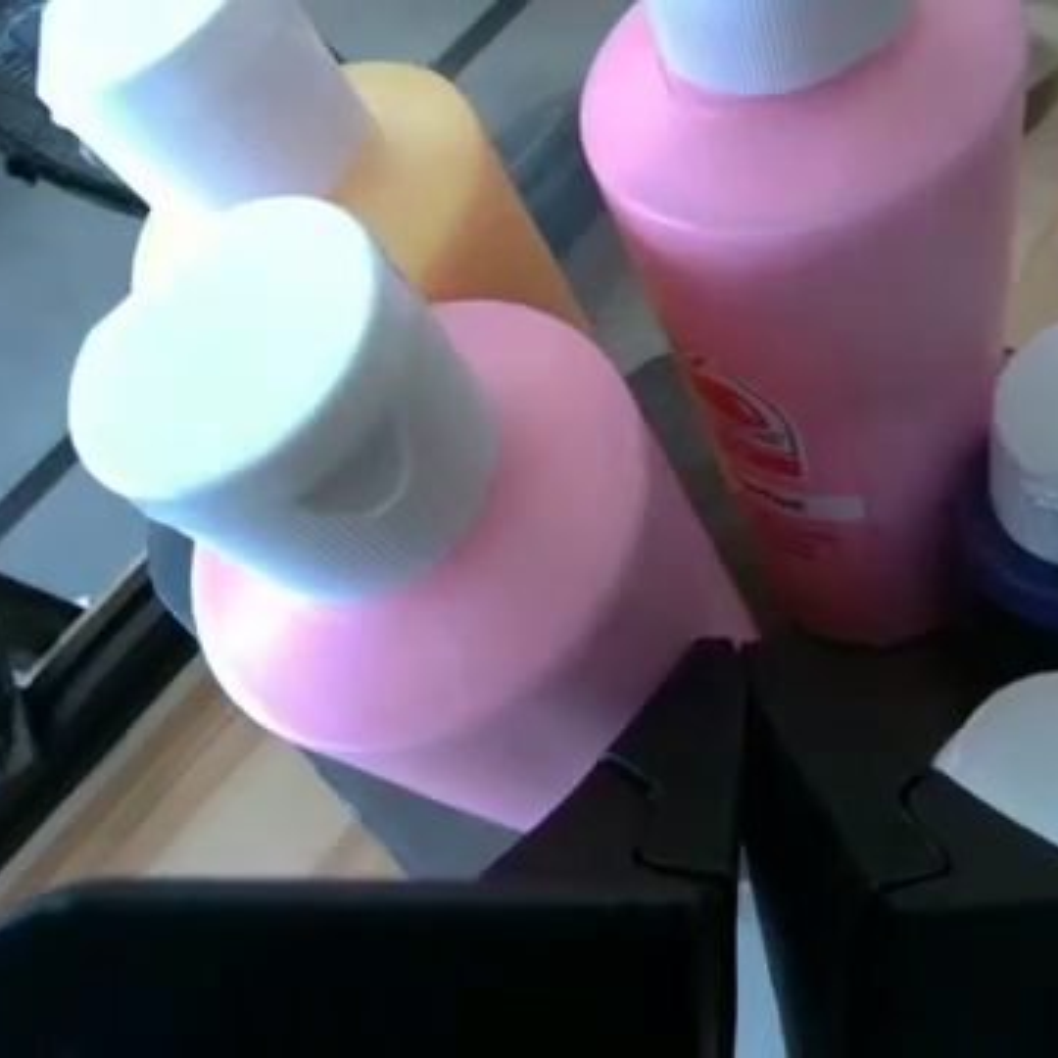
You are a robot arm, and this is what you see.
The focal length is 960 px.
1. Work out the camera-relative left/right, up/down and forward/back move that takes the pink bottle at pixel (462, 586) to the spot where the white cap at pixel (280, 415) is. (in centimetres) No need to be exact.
left by 1 centimetre, up by 1 centimetre, back by 2 centimetres
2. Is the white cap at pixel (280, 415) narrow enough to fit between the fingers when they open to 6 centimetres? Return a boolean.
true
